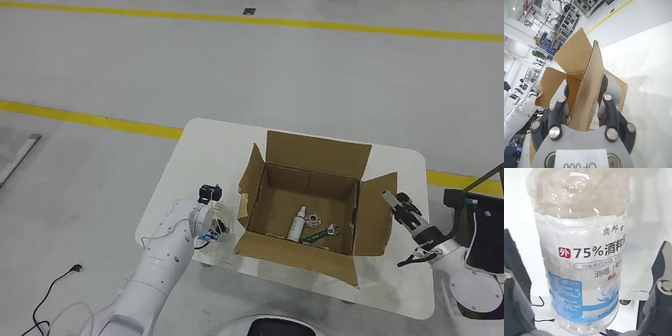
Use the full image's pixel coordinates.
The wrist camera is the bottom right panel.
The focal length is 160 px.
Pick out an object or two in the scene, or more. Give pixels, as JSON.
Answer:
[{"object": "clear bottle", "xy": [579, 193]}]

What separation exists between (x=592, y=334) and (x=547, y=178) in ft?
0.41

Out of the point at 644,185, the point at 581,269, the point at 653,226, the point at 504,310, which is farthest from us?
the point at 653,226

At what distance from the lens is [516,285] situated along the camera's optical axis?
0.09 meters

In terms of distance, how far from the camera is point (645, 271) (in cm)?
18.6

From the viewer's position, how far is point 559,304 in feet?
0.42

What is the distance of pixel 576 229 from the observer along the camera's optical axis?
84mm

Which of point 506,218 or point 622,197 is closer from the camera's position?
point 622,197

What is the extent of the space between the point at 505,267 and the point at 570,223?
0.05m

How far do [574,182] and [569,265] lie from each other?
0.155 ft

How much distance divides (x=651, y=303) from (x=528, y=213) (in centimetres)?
12.9

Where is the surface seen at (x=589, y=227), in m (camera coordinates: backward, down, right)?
(-0.084, -0.013, 0.001)

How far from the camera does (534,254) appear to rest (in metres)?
0.18

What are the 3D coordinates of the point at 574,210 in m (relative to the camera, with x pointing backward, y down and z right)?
(-0.082, -0.021, -0.007)

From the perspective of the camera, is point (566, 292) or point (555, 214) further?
point (566, 292)

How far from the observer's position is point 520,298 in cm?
9.2

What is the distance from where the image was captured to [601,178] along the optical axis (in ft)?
0.27

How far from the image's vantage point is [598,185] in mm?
81
